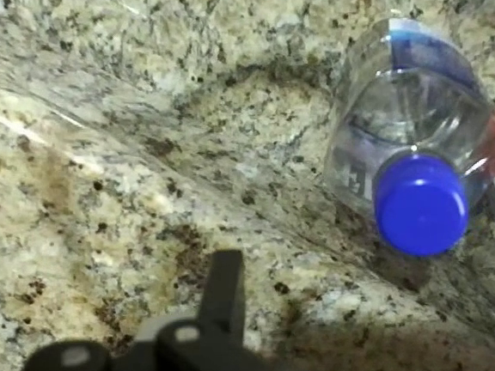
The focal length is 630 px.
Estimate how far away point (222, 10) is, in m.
0.35
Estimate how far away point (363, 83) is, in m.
0.25
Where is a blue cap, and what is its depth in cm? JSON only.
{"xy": [420, 206], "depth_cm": 19.8}
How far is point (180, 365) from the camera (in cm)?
10.8
